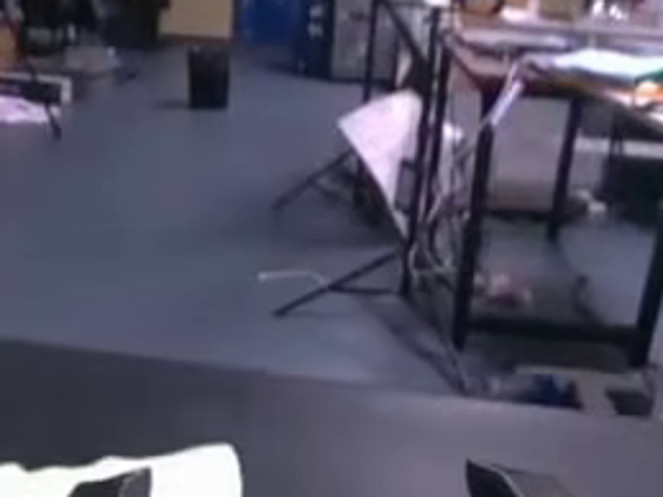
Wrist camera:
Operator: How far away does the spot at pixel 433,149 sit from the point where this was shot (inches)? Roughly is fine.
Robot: Around 91 inches.
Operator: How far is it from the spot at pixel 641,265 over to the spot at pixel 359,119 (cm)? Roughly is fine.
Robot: 114 centimeters or so.
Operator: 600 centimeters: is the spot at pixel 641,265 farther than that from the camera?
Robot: No
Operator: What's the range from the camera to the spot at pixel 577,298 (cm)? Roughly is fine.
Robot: Roughly 275 centimeters from the viewpoint.
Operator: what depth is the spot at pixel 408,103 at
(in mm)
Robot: It's about 3443 millimeters away.
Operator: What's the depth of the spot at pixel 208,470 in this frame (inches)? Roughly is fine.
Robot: I'd say 16 inches.
